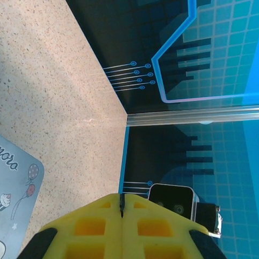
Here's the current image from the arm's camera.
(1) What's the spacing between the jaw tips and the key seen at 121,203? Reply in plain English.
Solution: From the end effector fingertips to the key seen at 121,203 it is 1.5 centimeters.
